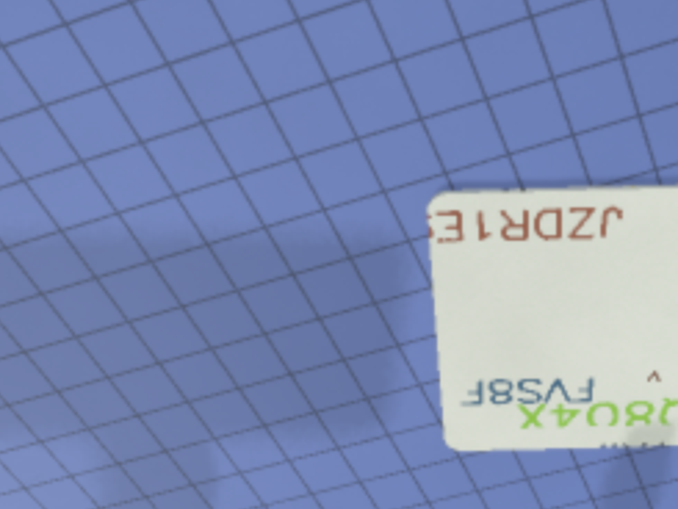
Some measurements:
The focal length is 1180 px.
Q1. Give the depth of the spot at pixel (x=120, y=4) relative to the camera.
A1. 15.6 cm

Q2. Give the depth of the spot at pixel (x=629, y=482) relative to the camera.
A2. 20.4 cm

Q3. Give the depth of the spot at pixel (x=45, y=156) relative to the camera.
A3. 17.2 cm

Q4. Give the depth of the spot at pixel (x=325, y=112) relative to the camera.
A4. 16.3 cm

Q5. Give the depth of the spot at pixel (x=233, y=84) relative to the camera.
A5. 16.2 cm

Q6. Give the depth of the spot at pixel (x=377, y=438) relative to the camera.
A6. 20.2 cm

